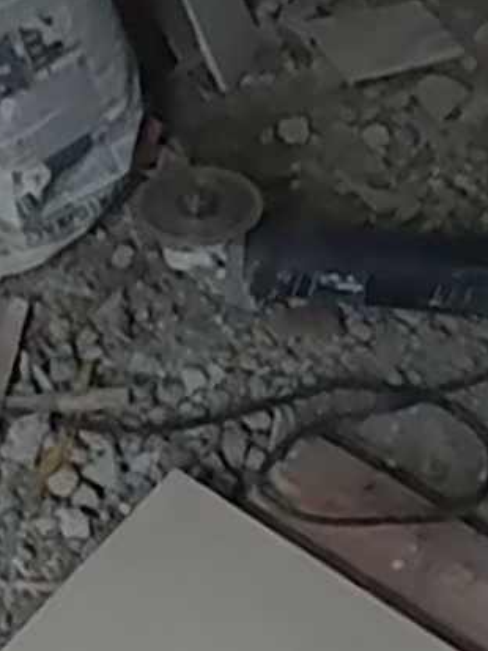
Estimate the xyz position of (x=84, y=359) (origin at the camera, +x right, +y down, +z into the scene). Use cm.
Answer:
(-13.0, 2.8, 95.8)

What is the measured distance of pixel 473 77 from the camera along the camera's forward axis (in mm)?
1192

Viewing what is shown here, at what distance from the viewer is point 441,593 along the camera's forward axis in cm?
78.1

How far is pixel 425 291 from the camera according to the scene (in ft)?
3.151

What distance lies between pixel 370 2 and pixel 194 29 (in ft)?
0.670

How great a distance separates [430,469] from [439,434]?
29mm

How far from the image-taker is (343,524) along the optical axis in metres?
0.804

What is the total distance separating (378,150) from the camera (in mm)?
1143

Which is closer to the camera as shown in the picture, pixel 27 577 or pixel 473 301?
pixel 27 577

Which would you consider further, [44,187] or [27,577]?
[44,187]

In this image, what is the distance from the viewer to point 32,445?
899 millimetres

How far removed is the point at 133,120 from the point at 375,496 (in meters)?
0.420

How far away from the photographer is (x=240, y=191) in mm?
957

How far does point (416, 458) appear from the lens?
88.2 centimetres

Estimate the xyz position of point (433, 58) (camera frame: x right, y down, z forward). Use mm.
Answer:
(189, -265, 1193)

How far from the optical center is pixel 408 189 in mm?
1089

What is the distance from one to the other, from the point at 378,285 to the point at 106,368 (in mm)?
231

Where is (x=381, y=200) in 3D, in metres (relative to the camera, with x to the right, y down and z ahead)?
(0.124, -0.113, 1.076)

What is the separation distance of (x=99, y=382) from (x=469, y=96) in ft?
1.601

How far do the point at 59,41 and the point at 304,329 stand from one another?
0.306 meters
